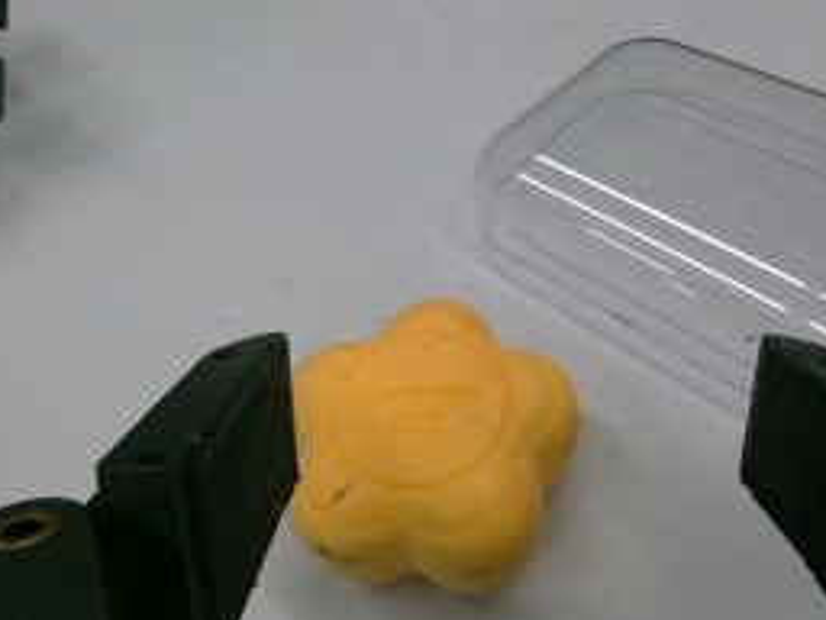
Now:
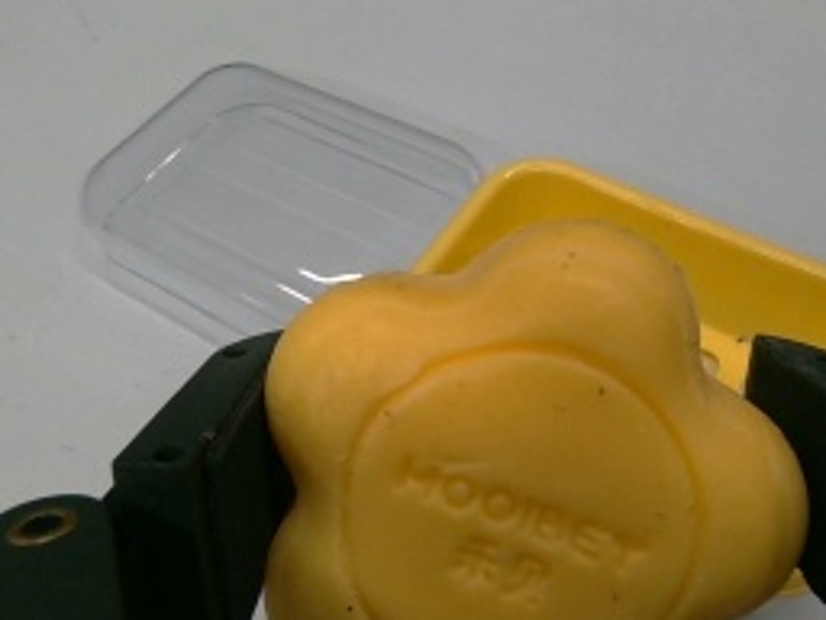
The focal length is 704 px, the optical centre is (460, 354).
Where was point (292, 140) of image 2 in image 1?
[695, 134]
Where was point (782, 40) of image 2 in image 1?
out of view
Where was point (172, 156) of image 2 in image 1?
[551, 140]
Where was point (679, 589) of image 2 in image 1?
moved
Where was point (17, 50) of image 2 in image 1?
[362, 23]
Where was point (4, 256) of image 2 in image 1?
[366, 229]
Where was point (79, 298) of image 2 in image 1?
[459, 285]
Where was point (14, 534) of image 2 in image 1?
on the gripper
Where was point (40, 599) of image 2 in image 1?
on the gripper
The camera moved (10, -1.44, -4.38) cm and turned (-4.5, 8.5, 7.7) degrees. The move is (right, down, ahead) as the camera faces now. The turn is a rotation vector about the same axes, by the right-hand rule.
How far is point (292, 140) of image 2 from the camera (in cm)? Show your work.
Match in image 1: (695, 134)
Lens distortion: small
Without the rotation = (695, 134) rotated by (4.5, -8.5, -7.7) degrees = (554, 58)
Parallax in x = 554 - 292 = 262 px
Pixels from centre = 554 - 460 = 94 px
Depth = (focal length · move right - pixels from centre · move ahead) / parallax = (704 · 10 - 94 · (-4.38)) / 262 = (7040 - (-411.72)) / 262 = 7451.72 / 262 = 28.4 cm
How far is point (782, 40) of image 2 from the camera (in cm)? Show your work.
Match in image 1: out of view, so can't triangulate
Depth ≈ 29.8 cm
